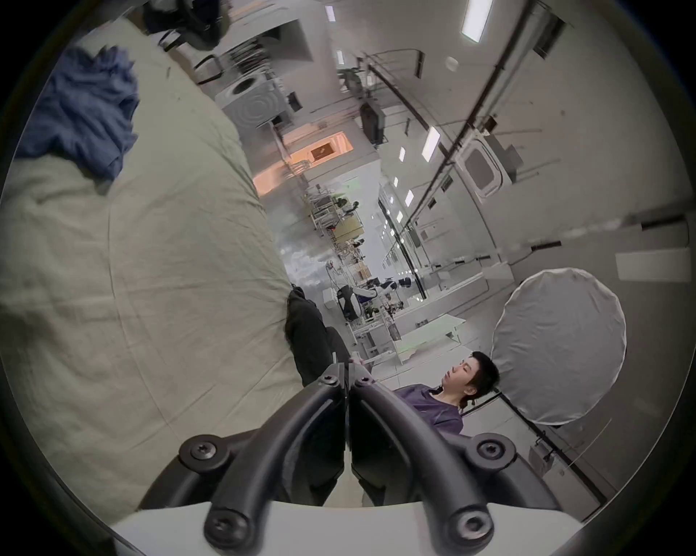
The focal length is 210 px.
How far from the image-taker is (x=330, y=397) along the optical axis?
77mm

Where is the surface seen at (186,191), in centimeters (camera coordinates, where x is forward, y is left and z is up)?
(37.0, 39.4, 21.1)

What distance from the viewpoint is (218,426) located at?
0.27 meters

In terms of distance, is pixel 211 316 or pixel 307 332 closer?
pixel 211 316

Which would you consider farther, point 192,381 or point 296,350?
point 296,350

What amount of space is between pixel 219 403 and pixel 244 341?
0.620 feet

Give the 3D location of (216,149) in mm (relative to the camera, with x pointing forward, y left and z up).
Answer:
(529, 462, 452)

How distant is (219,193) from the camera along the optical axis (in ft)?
1.72

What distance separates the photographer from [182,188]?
0.35m

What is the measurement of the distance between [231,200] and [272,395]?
632 mm

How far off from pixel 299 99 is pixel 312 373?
2933 millimetres

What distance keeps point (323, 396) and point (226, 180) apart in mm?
760

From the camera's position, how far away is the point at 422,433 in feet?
0.17

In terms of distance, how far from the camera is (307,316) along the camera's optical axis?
701mm

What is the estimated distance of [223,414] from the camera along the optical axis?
0.29m

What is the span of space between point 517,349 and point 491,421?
43.8cm

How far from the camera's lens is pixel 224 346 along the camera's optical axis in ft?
1.28

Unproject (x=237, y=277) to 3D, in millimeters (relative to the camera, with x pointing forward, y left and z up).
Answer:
(536, 319, 2)

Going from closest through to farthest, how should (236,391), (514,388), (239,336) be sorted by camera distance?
(236,391)
(239,336)
(514,388)

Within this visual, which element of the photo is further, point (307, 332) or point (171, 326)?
point (307, 332)

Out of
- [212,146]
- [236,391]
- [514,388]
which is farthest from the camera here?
[514,388]

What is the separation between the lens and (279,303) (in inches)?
30.86
